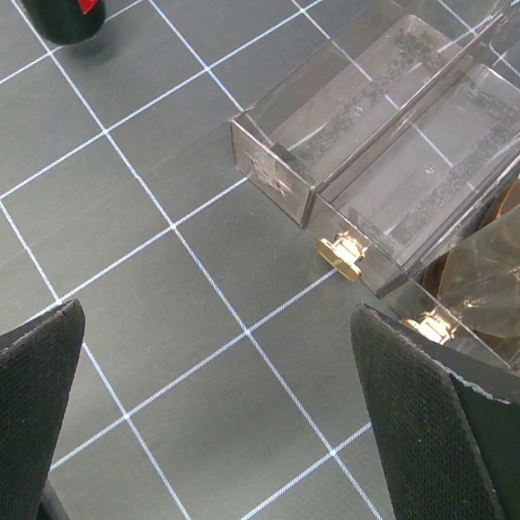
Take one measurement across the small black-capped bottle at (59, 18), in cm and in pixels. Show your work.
Physical span ≈ 6.1 cm
Edges: (31, 18), (104, 18)
Span in the image = 104 - 31 = 73 px
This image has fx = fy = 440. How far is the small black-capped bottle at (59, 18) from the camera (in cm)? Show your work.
Depth = focal length * physical span / span in the image = 440 * 6.1 / 73 = 36.8 cm
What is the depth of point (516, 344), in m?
0.278
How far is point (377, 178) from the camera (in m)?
0.363
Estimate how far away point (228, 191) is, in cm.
36.6
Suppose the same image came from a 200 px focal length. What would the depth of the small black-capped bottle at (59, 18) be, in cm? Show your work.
Depth = focal length * physical span / span in the image = 200 * 6.1 / 73 = 16.7 cm
